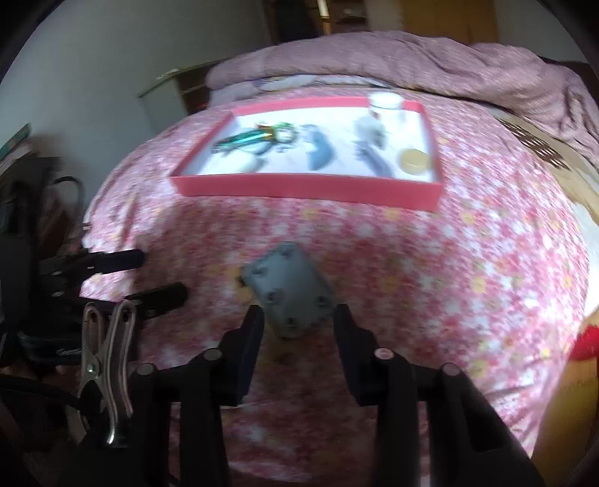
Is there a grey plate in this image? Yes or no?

yes

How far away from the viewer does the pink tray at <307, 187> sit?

0.186 metres

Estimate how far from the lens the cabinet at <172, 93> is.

1.029 metres

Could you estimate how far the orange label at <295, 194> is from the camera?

I can't see the orange label here.

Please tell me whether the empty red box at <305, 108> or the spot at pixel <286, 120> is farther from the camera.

No empty red box in view, so I can't say.

